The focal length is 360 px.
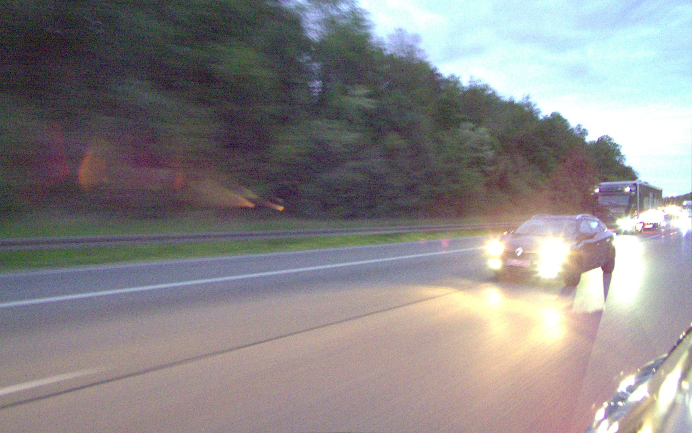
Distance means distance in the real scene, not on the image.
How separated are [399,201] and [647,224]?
20176 millimetres

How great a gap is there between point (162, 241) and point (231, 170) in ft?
47.4

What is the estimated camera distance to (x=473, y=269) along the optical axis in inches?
378

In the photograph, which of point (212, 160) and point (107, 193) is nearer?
point (107, 193)

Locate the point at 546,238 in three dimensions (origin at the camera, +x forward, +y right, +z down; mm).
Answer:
(7995, 4576, 568)

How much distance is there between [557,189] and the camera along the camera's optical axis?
2501 inches

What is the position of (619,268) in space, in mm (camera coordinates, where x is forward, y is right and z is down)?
(9733, 7555, 1458)

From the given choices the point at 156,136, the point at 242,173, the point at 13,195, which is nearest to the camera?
the point at 13,195

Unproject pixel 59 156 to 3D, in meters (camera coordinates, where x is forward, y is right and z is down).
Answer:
(19.80, -15.59, -2.97)

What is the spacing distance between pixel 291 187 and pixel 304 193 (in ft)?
3.61

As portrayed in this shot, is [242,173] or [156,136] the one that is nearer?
[156,136]

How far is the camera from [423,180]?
136 ft

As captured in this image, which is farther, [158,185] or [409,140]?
[409,140]

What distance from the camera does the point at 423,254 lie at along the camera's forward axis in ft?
42.4

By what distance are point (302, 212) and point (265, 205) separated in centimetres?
261

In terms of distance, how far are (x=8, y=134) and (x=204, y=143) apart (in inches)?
410

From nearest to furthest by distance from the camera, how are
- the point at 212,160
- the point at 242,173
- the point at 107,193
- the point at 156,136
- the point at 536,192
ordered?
the point at 107,193 < the point at 156,136 < the point at 212,160 < the point at 242,173 < the point at 536,192

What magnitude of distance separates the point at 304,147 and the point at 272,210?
5431 millimetres

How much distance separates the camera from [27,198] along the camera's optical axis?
16611 mm

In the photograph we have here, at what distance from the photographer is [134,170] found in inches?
687

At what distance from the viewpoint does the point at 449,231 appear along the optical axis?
22.7 m

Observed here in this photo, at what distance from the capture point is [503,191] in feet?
169

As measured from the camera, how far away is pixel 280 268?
9.66 metres
